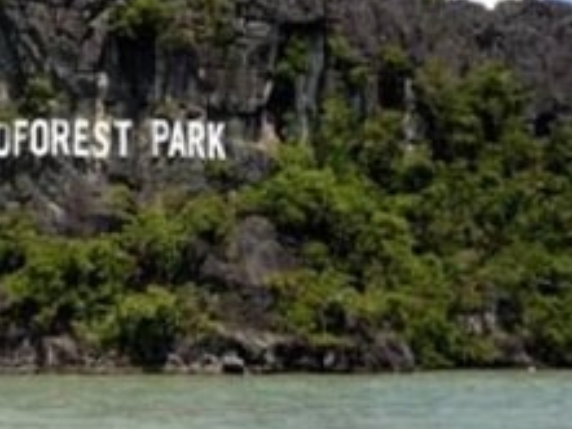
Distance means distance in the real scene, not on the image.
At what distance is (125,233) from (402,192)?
34.0 feet

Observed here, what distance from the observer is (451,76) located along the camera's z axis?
69146 millimetres

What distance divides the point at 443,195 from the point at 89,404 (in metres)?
29.0

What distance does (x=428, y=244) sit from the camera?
67.0 meters

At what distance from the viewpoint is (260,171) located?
65.0 meters

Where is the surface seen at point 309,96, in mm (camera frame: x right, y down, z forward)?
(726, -3709, 67103)

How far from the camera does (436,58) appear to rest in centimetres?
6906

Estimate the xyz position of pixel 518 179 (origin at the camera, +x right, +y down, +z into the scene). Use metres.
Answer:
(7.24, -1.10, 68.10)

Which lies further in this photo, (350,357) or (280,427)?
(350,357)

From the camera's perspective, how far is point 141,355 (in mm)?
59482

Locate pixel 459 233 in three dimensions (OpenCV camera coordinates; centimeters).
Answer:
(534, 60, 6718)

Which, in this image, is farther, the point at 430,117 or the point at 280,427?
the point at 430,117

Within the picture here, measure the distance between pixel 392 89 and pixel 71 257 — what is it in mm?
13892

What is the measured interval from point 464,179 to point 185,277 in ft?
36.5

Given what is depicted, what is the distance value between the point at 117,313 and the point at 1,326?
346cm

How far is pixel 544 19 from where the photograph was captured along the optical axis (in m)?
71.5

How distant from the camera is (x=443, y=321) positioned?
207ft

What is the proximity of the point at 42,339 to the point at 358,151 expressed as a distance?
42.9 ft

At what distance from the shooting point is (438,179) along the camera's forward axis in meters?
67.9

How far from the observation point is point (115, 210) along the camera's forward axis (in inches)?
2449

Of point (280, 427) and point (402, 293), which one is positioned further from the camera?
point (402, 293)
